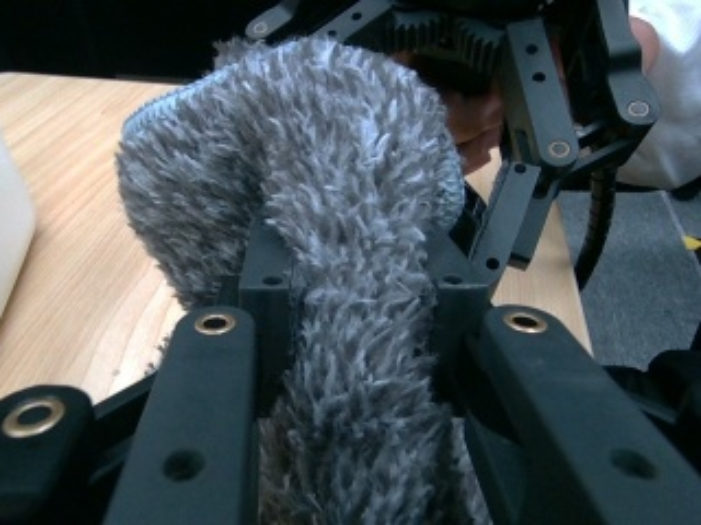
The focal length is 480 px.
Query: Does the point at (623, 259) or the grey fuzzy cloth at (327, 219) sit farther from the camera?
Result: point at (623, 259)
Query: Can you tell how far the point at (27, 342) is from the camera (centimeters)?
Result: 24.1
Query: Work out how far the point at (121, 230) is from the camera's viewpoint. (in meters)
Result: 0.314
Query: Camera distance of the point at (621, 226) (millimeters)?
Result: 1495
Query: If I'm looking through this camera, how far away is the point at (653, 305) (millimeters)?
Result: 1254
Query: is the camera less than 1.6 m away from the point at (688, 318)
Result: yes
